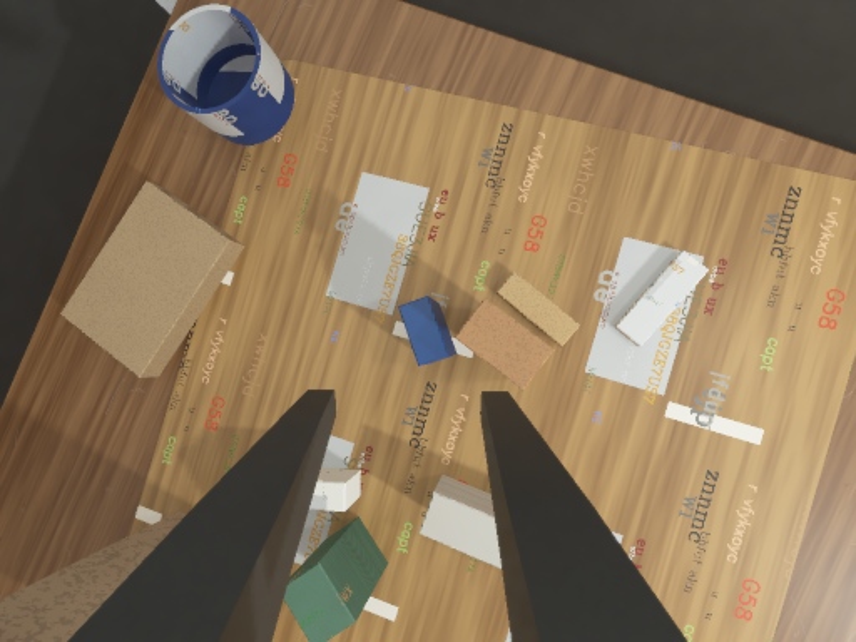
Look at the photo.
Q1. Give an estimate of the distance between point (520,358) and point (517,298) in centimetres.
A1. 8.7

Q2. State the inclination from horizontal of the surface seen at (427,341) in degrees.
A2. 0

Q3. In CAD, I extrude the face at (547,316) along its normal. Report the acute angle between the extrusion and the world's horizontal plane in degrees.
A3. 89

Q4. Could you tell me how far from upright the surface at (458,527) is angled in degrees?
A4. 90

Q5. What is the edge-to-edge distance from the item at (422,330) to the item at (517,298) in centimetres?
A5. 3.9

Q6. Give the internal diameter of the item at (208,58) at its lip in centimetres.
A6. 6.5

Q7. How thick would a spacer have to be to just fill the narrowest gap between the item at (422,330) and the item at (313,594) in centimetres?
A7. 11.7

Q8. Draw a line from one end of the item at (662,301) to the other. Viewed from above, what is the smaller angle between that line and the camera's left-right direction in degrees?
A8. 49

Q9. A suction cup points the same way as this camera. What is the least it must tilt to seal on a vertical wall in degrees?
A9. 81

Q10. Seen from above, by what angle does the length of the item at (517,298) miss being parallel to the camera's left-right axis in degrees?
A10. 41

